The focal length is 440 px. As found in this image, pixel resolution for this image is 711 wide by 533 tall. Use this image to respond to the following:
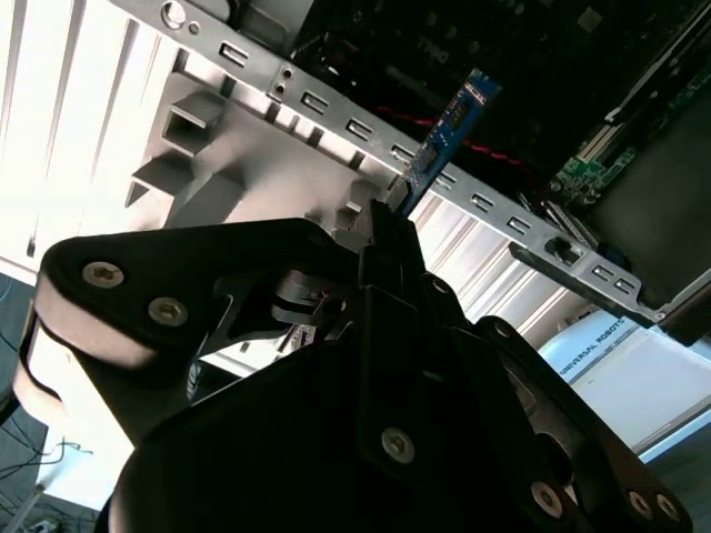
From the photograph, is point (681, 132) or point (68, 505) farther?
point (68, 505)

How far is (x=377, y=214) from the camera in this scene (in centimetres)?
15.4

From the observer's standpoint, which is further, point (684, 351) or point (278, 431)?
point (684, 351)

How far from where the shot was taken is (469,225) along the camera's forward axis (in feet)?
1.303

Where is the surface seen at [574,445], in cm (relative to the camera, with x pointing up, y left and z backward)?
(-4.1, -4.9, -9.8)

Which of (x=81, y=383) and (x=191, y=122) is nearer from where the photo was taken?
(x=81, y=383)

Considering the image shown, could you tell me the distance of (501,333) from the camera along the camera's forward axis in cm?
12.2

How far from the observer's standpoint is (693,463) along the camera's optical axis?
6.791 feet

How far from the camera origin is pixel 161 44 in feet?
1.097

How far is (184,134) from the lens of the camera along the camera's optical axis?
343 mm

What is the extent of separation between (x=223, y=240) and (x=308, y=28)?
150 millimetres

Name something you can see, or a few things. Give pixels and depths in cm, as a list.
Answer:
- ram [450, 126]: 14.5 cm

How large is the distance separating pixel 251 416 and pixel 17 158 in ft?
1.473

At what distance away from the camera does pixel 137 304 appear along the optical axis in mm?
75

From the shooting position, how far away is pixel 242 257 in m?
0.098

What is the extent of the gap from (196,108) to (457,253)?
0.255 meters

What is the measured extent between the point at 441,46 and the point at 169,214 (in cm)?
25.2

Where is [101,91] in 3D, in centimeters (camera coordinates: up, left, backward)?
(14.0, 20.6, -35.5)
